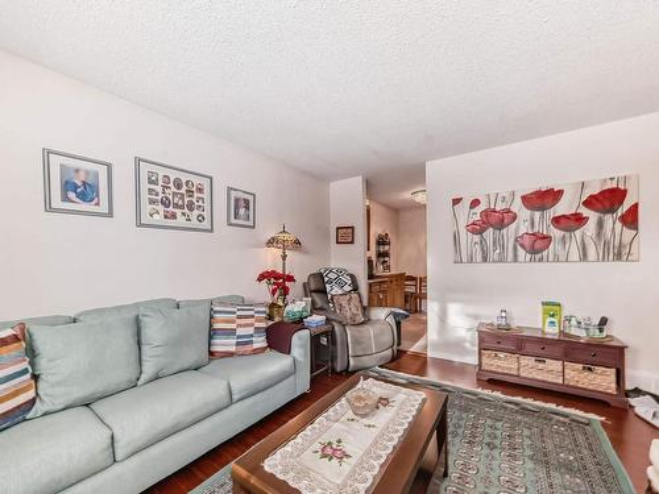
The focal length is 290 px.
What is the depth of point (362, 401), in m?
1.420
